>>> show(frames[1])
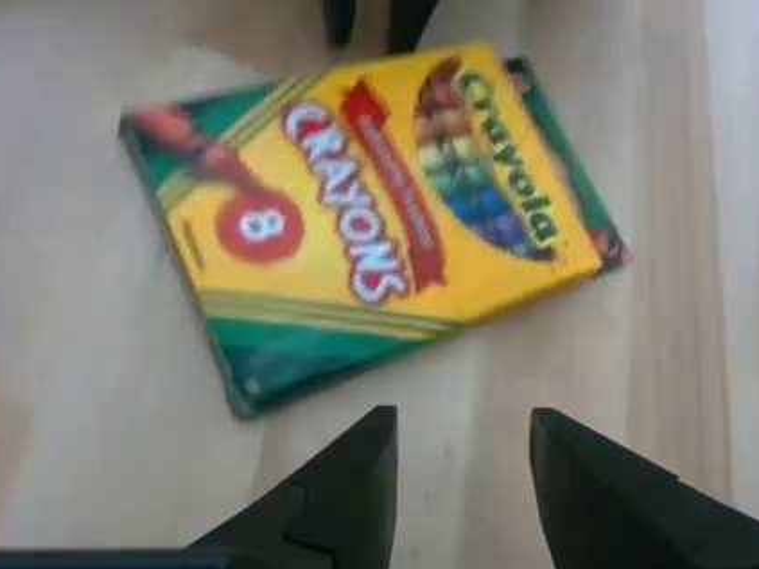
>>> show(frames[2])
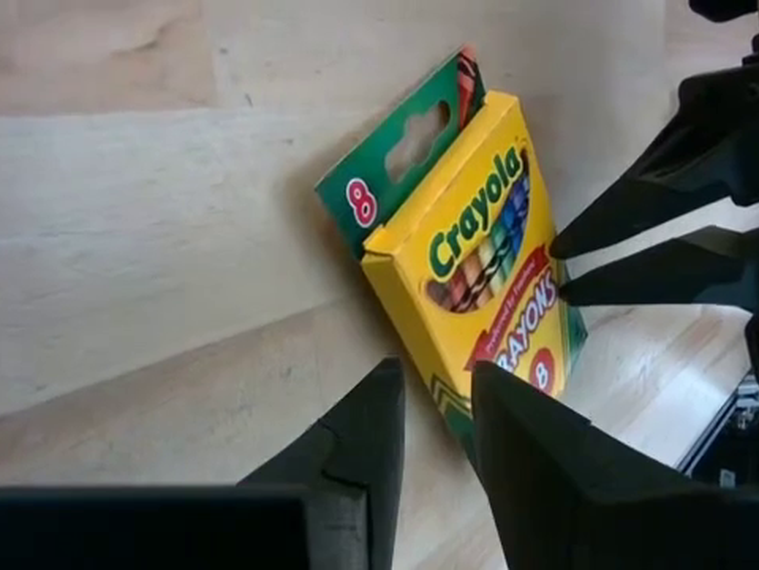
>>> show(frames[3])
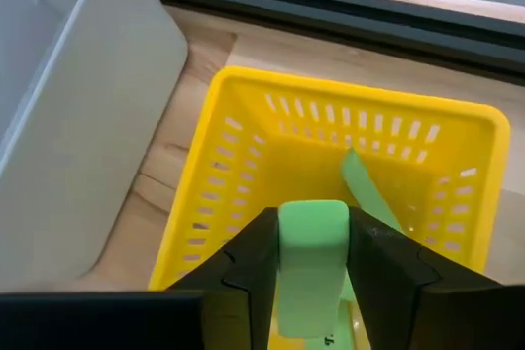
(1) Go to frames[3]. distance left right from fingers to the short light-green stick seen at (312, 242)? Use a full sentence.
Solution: Laterally, the short light-green stick seen at (312, 242) lies away from the gripper tips by 0.3 cm left.
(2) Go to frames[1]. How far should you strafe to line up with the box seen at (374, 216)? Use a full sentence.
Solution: I need to move sideways to line up with the box seen at (374, 216), and the move is 1.9 cm left.
